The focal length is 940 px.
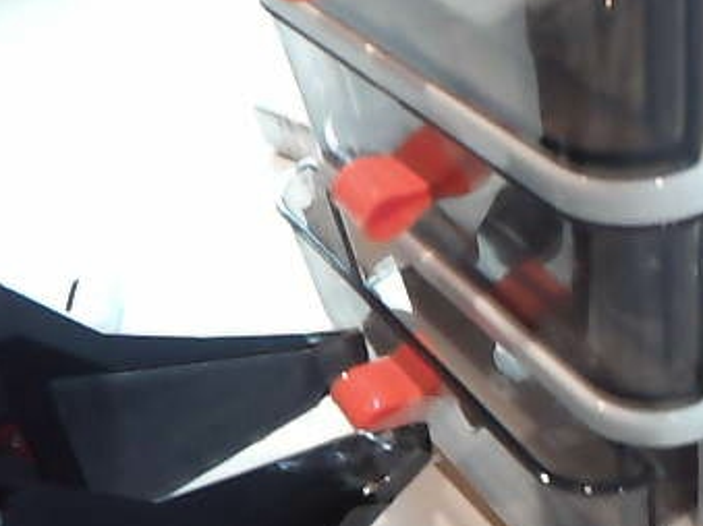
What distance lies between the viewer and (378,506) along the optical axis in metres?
0.19

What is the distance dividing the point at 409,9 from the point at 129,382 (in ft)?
0.35

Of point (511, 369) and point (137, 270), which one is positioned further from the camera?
point (137, 270)

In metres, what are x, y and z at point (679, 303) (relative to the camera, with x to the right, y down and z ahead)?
(0.050, 0.006, 0.139)

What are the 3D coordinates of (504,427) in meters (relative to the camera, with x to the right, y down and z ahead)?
(0.031, 0.033, 0.187)

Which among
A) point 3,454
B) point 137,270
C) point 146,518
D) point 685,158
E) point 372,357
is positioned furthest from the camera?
point 137,270

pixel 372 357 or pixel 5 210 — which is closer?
pixel 372 357

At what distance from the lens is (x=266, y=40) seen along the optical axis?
24.90 inches

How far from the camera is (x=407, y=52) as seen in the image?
161mm

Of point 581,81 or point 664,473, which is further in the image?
point 664,473

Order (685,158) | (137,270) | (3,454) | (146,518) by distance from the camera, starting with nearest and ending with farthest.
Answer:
(685,158) < (146,518) < (3,454) < (137,270)

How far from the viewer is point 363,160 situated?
18.5cm

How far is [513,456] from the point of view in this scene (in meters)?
0.18

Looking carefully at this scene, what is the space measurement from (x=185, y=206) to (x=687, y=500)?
368 mm

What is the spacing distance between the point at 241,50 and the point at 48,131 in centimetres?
12.9

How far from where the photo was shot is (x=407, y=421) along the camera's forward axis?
212 mm

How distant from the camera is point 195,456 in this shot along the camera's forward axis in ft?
0.75

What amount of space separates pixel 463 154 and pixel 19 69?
0.59 meters

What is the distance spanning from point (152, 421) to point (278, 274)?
229mm

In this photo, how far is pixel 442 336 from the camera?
0.670ft

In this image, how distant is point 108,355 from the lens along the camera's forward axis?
216mm

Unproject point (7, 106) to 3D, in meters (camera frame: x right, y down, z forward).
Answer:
(-0.221, -0.102, 0.647)

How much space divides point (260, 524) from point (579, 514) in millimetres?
59
